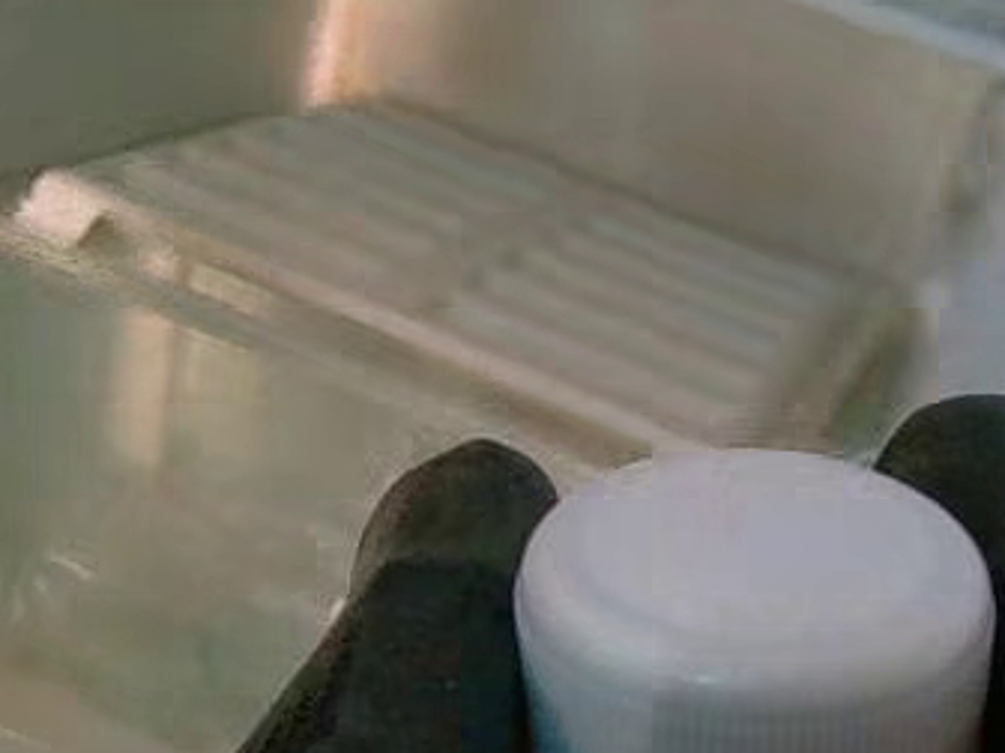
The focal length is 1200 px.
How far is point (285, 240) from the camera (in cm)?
41.5
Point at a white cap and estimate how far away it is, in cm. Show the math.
Location: (749, 646)
Edges: (527, 700), (982, 700)
Apparent size = 982 − 527 = 455 px
Actual size ≈ 2.6 cm
Depth = focal length × actual size / apparent size = 1200 × 2.6 / 455 = 6.9 cm
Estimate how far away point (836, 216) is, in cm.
56.8
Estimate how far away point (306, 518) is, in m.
0.47
